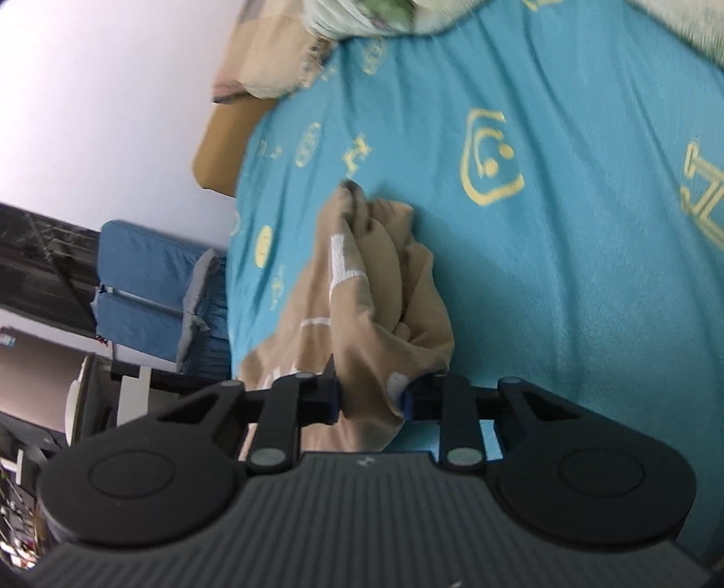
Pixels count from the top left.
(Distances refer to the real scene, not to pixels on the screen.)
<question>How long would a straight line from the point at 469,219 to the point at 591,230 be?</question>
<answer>About 8.3 centimeters</answer>
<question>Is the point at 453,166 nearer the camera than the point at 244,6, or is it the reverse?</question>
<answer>The point at 453,166</answer>
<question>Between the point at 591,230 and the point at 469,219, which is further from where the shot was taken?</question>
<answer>The point at 469,219</answer>
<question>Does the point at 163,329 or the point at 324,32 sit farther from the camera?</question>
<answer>The point at 163,329</answer>
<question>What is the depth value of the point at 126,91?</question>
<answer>About 80.8 centimeters</answer>
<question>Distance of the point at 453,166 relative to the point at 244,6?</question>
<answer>About 93.2 centimeters</answer>
